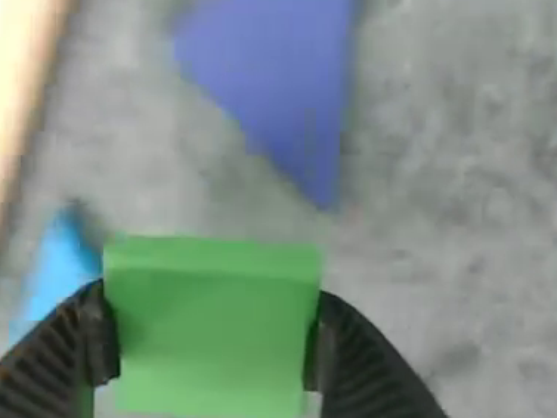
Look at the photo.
[request] I'd like to know which is nearer the camera: the green square at (210, 293) or the light blue triangle at (56, 269).
[reply] green square
[request] Would you mind estimating how wide the green square at (210, 293) is in m? Digits only.
[reply] 0.04
[request] Give the depth of the purple triangle at (288, 70) relative to the camera. (in m) Digits only.
[reply] 0.13
